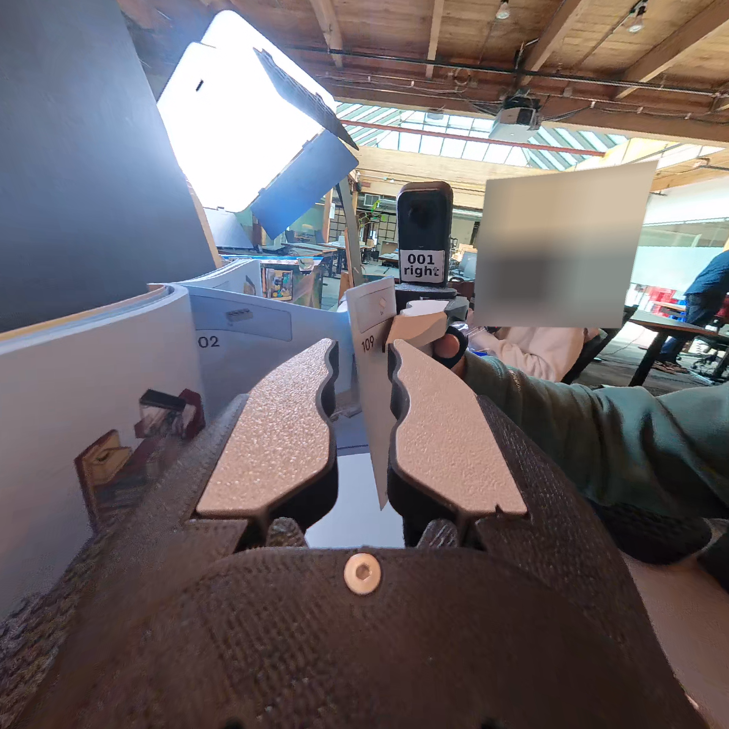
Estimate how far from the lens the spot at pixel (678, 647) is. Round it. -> About 0.30 m from the camera.
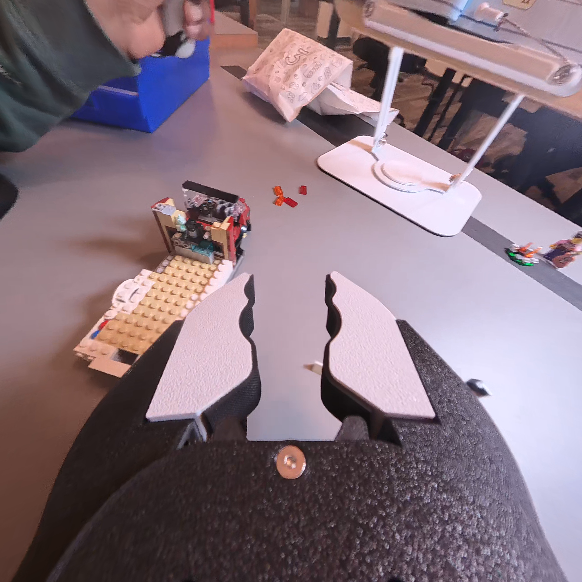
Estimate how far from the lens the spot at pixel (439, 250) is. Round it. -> About 0.30 m from the camera.
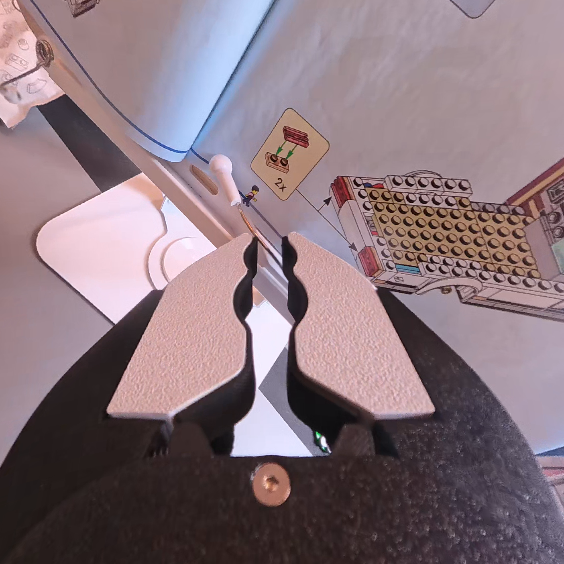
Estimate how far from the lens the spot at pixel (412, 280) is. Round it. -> About 0.13 m from the camera.
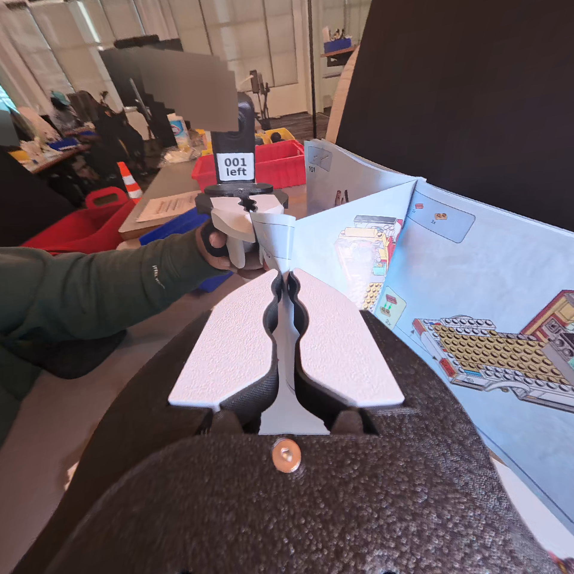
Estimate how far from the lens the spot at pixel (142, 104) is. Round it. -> About 2.32 m from the camera.
